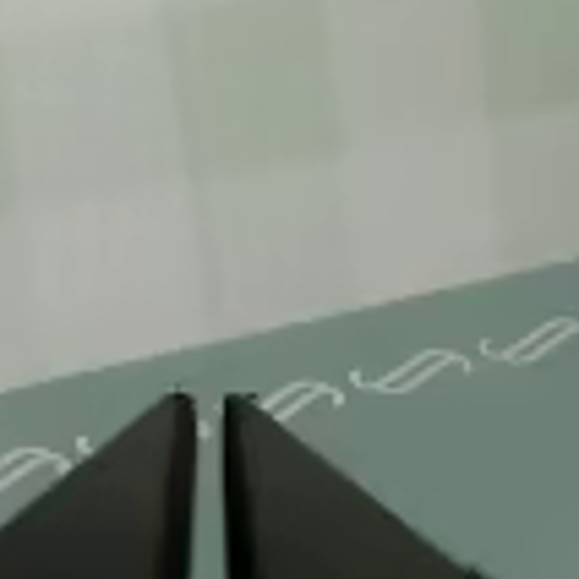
Judge whether the spot at pixel <505, 521> lies more than 200 millimetres away from the camera.
Answer:
yep
Please tell me the depth of the spot at pixel <73, 319> as seen from the camera. (in mm) Roughly is fine. Spell it out.
Answer:
three hundred five millimetres
what is distance of the spot at pixel <128, 330> to the camera
(in mm) Roughly is fine. Spell it out.
Answer:
three hundred nine millimetres
Compute the norm of the vector from the spot at pixel <193, 335> to the spot at pixel <538, 450>. (in mm) Roughly is fine. Spell it out.
Answer:
ninety-nine millimetres
camera to the spot at pixel <193, 335> distance pls
(in mm) Roughly is fine. Spell it out.
Answer:
three hundred fourteen millimetres
